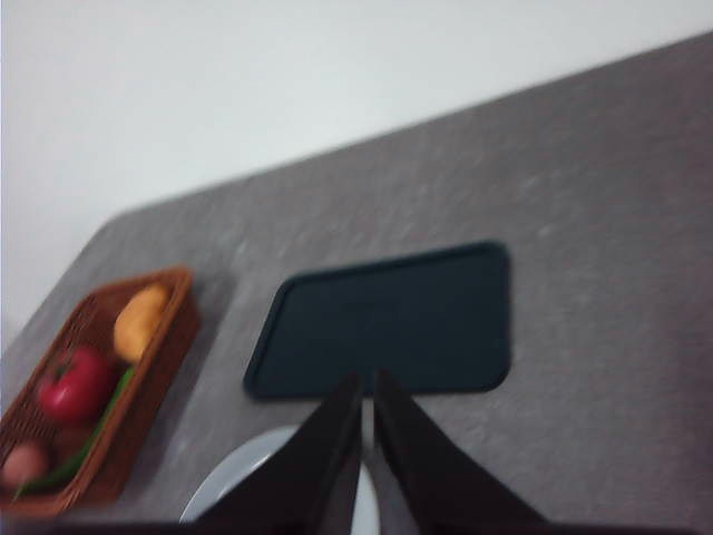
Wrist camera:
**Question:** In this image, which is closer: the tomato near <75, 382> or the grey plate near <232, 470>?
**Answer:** The grey plate

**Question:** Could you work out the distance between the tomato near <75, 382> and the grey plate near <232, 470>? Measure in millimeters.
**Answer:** Roughly 229 millimeters

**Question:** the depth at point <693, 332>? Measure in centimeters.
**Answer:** Roughly 36.0 centimeters

